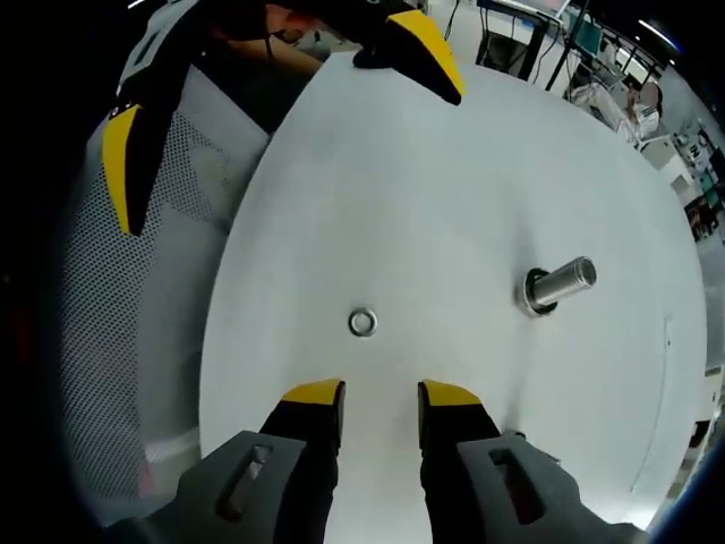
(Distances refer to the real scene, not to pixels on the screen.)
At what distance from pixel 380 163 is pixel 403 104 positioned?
10.9 centimetres

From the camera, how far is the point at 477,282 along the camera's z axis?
6.35 inches

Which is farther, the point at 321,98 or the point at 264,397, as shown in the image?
the point at 321,98

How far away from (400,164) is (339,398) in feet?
0.611

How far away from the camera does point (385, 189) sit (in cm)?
18.6

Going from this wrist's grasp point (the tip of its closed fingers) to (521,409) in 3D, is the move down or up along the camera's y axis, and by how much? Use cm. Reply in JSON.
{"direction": "down", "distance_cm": 3.5}

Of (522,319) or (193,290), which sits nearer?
(522,319)

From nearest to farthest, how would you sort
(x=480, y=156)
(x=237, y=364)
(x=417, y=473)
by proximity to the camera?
(x=417, y=473)
(x=237, y=364)
(x=480, y=156)

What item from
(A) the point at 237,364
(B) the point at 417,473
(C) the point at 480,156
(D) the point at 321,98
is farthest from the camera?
(D) the point at 321,98

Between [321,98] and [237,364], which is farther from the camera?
[321,98]

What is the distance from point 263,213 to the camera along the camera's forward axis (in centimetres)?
18.4

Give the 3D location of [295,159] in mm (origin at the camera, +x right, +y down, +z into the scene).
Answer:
(-73, -113, 202)

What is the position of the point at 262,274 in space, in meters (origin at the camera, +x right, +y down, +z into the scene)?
(-0.082, -0.002, 0.168)

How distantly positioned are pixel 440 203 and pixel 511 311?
100mm

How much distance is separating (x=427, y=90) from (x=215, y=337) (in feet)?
1.182

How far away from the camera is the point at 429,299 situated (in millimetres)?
159

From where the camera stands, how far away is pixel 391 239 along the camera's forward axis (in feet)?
0.567

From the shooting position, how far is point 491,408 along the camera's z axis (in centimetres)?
13.5

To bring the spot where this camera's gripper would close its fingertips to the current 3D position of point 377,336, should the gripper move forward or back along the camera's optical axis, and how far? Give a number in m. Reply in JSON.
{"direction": "forward", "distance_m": 0.028}

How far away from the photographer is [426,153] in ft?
0.653

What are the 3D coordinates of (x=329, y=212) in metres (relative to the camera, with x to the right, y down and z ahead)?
(-0.033, -0.051, 0.182)

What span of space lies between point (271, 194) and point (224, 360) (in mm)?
144

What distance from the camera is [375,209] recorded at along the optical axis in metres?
0.181

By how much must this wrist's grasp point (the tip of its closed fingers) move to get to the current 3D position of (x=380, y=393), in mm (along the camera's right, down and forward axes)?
(1, 13, 16)

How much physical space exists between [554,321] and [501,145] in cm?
18.6

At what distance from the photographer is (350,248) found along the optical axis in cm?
17.2

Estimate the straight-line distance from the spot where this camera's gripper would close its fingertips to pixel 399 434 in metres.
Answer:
0.044
